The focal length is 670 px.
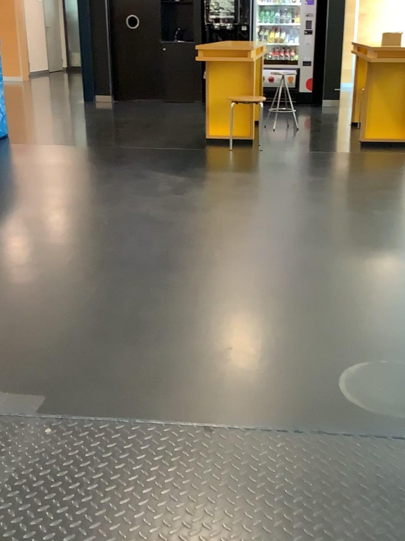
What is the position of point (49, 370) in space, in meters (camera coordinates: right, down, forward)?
(-0.49, 0.32, 2.19)

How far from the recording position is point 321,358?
226 cm

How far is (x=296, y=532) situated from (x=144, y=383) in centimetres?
77

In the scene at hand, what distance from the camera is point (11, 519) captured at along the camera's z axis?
1.54 metres

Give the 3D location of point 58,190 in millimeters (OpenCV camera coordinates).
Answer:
(-951, -531, 4508)

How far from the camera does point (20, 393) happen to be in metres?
2.06

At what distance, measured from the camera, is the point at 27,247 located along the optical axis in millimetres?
3399

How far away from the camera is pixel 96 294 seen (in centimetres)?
279

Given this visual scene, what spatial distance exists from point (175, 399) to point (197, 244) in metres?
1.50

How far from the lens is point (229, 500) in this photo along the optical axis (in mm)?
1579

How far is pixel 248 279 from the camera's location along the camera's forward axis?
2955 mm

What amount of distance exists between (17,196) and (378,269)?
244 centimetres

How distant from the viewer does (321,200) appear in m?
4.24

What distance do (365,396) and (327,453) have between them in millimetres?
328

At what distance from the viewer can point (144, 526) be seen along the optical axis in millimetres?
1510

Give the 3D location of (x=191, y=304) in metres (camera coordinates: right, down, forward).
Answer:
(-0.04, 0.13, 2.69)
